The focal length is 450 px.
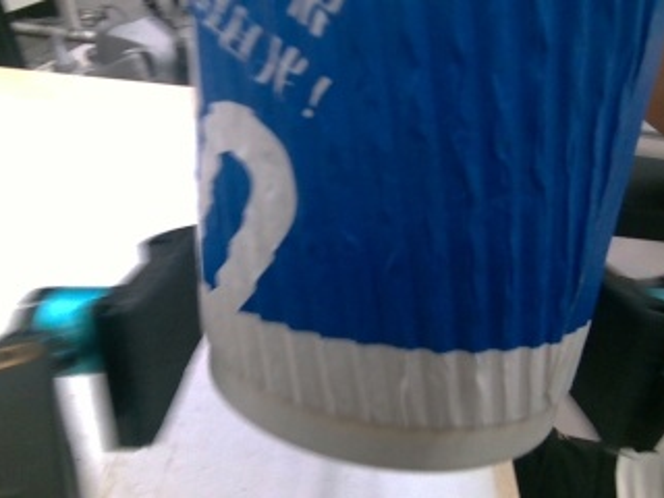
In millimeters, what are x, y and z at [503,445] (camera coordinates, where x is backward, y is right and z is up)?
(-65, 25, -28)

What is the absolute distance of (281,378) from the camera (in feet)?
0.208

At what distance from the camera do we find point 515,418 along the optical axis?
0.065 metres

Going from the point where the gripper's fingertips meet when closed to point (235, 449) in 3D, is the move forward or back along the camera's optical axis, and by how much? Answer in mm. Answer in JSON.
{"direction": "forward", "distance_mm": 89}

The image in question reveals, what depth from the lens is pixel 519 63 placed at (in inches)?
1.94

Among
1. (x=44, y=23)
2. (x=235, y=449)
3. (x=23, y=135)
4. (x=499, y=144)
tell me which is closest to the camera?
(x=499, y=144)

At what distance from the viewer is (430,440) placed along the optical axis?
6.2cm

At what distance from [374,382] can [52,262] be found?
28.3cm

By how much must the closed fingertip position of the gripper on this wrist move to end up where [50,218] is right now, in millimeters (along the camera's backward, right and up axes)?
(-196, -204, 23)

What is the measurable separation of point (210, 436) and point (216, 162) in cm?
17.8

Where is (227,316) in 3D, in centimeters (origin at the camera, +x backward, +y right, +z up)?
(-6.5, -1.5, -1.0)

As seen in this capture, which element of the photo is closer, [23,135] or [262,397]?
[262,397]

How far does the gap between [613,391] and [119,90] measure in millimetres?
523

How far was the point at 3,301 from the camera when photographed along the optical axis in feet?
0.825

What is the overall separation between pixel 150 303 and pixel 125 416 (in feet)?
0.063

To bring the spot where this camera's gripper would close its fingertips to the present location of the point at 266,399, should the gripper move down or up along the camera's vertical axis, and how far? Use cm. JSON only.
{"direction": "down", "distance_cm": 2.0}

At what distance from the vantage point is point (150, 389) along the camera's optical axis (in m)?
0.076

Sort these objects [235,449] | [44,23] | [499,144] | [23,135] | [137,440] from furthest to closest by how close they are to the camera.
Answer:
[44,23], [23,135], [235,449], [137,440], [499,144]

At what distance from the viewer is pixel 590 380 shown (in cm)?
8.8

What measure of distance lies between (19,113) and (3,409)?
0.468 metres

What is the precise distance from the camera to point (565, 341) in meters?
0.065

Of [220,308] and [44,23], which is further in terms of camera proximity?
[44,23]

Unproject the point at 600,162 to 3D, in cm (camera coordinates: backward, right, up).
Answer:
(-5.7, 3.4, 1.1)

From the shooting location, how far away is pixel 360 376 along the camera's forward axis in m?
0.060

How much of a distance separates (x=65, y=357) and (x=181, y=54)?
1.914 meters

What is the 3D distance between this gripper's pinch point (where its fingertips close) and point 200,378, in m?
0.151

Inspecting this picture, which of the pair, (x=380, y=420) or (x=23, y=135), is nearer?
(x=380, y=420)
